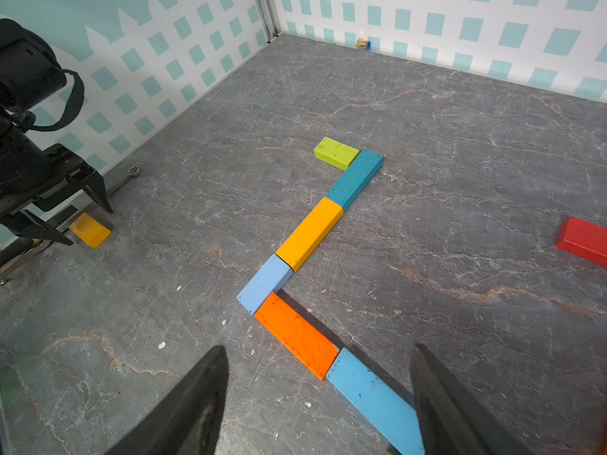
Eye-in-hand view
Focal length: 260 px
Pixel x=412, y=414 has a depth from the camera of 8 in.
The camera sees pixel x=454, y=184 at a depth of 12 in.
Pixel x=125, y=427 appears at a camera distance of 10 in.
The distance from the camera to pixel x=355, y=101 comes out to 16 in.
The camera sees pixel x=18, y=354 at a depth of 13 in.
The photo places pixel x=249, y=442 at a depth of 9 in.
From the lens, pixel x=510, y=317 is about 9 in away.
